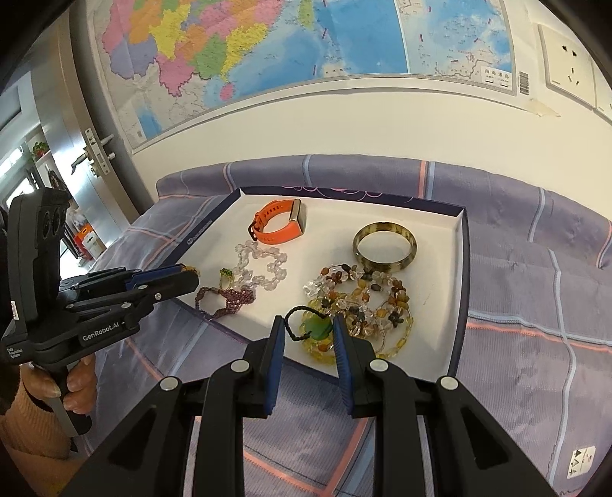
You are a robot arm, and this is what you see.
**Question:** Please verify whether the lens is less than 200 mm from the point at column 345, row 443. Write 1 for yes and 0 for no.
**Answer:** 1

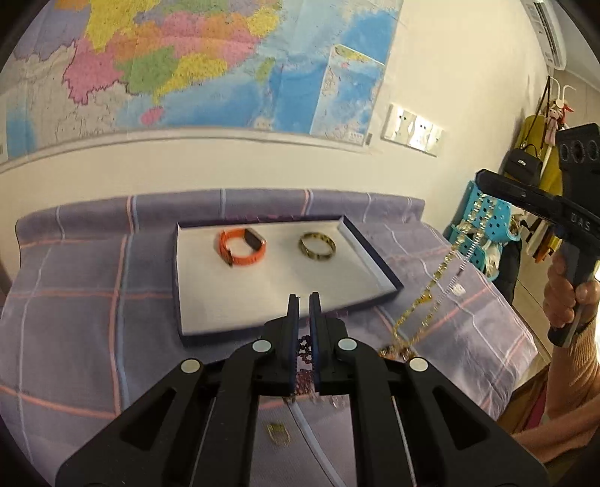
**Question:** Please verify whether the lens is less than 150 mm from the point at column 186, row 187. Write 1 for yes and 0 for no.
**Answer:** 0

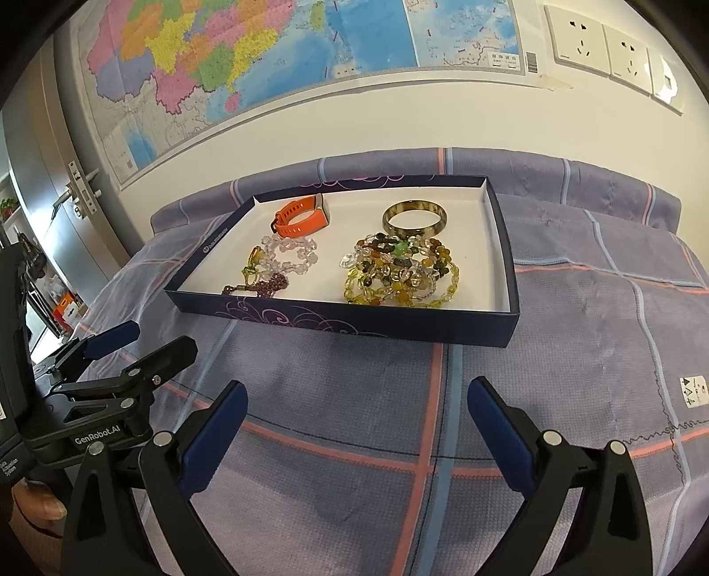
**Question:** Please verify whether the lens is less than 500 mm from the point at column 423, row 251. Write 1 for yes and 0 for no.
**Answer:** 1

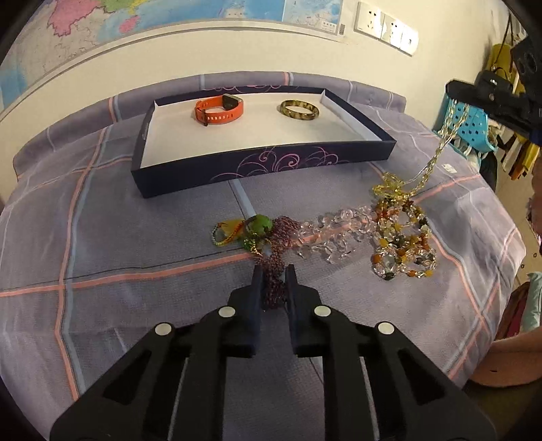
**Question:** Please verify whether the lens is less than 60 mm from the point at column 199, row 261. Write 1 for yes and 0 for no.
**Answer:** 0

